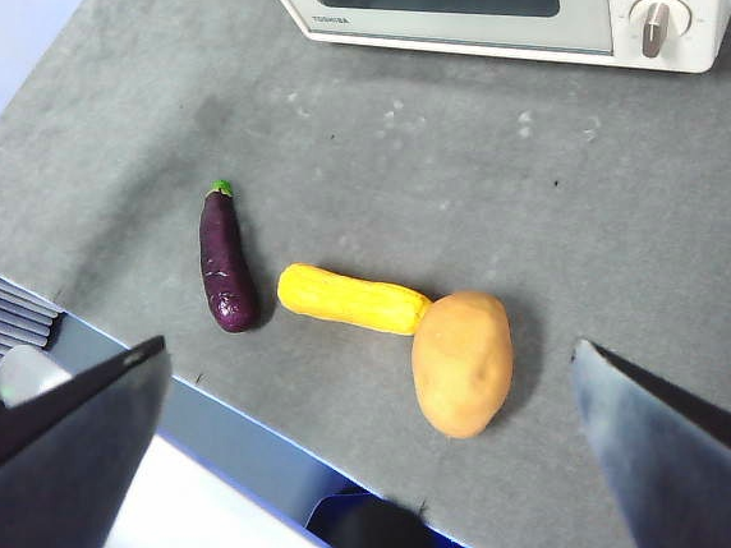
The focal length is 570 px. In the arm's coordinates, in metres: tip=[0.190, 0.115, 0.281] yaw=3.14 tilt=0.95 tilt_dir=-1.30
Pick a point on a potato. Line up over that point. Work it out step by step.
Potato: pixel (460, 353)
Spot straight below the gripper: (526, 495)
Error right in the picture: about -0.020 m
Error up in the picture: about 0.072 m
Picture right, in the arm's axes = (cos(yaw), sin(yaw)) = (cos(3.14), sin(3.14)) = (-1.000, 0.002)
Picture up, in the arm's axes = (-sin(yaw), cos(yaw)) = (-0.002, -1.000)
Move = error right * picture right + error up * picture up = -0.020 * (-1.000, 0.002) + 0.072 * (-0.002, -1.000) = (0.020, -0.072) m
Target = tip + move = (0.190, 0.115) + (0.020, -0.072) = (0.210, 0.043) m
Length of the move = sqrt(0.020^2 + (-0.072)^2) = 0.075 m
Lined up before moving (within 0.02 m)? 0.075 >= 0.02, so no
